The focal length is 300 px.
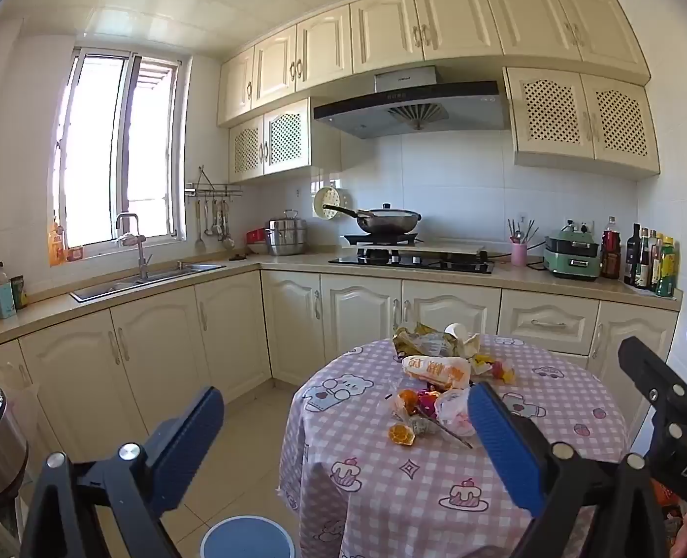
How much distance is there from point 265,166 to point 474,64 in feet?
4.614

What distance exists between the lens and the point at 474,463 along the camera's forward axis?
0.299 metres

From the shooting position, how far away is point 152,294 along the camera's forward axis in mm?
1095

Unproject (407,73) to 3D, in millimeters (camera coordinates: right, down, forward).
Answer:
(309, -1028, 1225)

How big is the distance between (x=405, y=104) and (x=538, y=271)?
96.0cm

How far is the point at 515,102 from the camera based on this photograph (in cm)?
105.1

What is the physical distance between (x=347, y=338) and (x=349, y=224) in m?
0.836

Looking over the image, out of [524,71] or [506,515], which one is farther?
[524,71]

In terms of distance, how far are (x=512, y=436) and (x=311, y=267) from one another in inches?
55.21

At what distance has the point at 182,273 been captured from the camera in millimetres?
1394

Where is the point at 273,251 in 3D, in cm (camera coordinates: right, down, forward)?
(-46.5, -18.4, 196.8)

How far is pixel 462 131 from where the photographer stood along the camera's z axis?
149.6cm

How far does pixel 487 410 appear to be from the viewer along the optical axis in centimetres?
9.9

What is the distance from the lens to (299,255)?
1.931 metres

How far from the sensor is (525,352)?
59.1cm

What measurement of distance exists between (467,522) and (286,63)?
210.0 cm

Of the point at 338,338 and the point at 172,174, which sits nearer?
the point at 338,338

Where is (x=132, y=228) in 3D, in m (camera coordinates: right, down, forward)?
(-1.244, -0.325, 1.458)

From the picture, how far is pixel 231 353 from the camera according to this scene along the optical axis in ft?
4.887

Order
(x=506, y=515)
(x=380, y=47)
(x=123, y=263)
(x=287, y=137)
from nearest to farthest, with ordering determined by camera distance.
(x=506, y=515) → (x=380, y=47) → (x=123, y=263) → (x=287, y=137)

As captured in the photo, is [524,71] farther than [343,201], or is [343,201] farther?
[343,201]

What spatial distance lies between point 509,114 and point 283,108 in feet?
4.427

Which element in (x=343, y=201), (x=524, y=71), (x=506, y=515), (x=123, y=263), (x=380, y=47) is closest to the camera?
(x=506, y=515)
